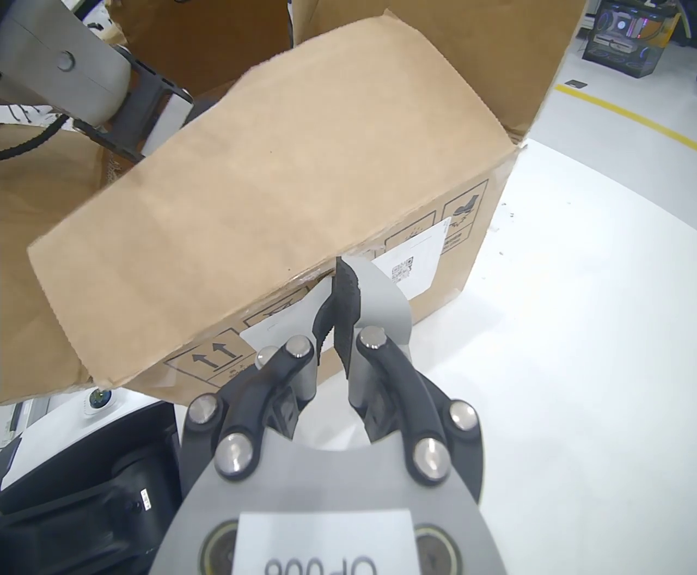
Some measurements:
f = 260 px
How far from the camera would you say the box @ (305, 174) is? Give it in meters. roughly 0.125 m
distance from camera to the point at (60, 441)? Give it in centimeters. roughly 50.9 cm
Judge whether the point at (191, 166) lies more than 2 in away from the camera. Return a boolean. true
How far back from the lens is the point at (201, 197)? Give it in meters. roughly 0.124 m
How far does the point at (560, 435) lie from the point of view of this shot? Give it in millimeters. roughly 185 mm
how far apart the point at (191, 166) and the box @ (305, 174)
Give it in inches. roughly 2.2 in
